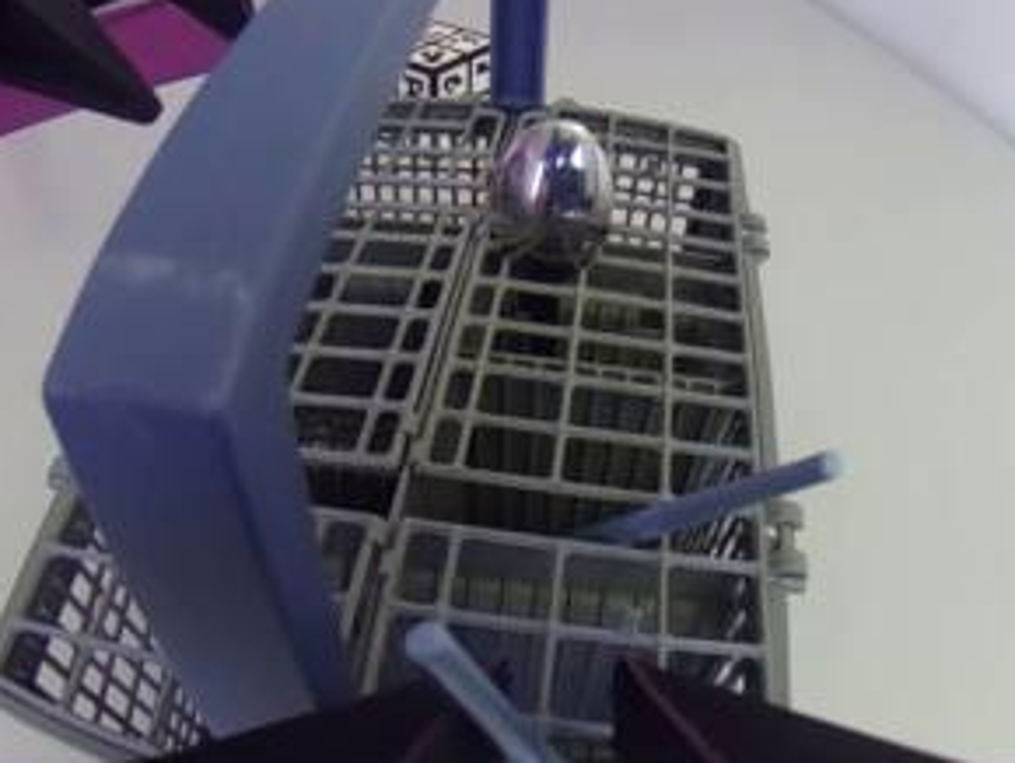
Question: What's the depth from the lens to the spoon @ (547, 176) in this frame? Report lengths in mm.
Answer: About 182 mm from the camera.

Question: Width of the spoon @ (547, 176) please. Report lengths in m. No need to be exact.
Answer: My estimate is 0.03 m.

